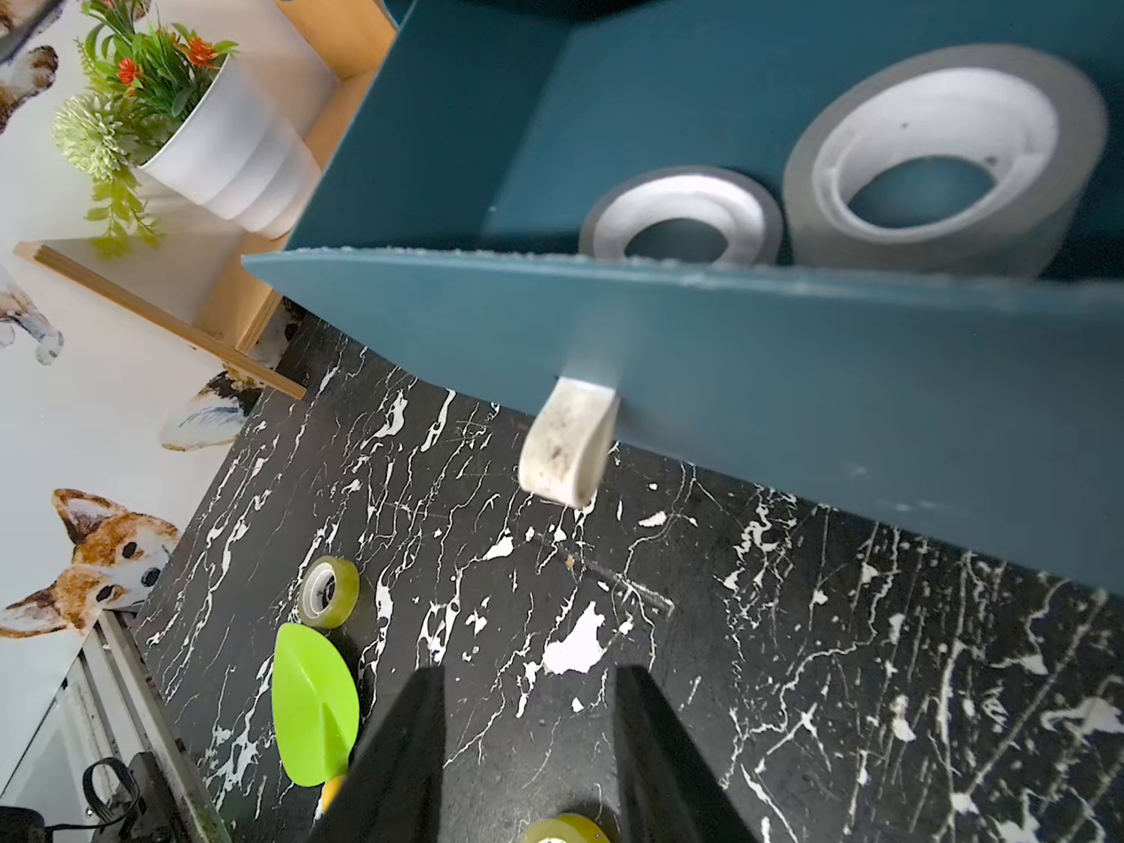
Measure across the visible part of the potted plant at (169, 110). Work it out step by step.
Real span: about 16.5 cm
Opposite edges: (62, 151), (251, 80)
Span in the image = sqrt((251 - 62)^2 + (151 - 80)^2) = 202 px
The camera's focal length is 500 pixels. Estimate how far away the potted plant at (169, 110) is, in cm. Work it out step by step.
Distance = focal length * real span / span in the image = 500 * 16.5 / 202 = 40.8 cm
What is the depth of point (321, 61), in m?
0.615
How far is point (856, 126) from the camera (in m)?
0.104
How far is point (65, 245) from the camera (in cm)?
47.2
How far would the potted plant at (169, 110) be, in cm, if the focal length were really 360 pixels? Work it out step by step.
Distance = focal length * real span / span in the image = 360 * 16.5 / 202 = 29.4 cm
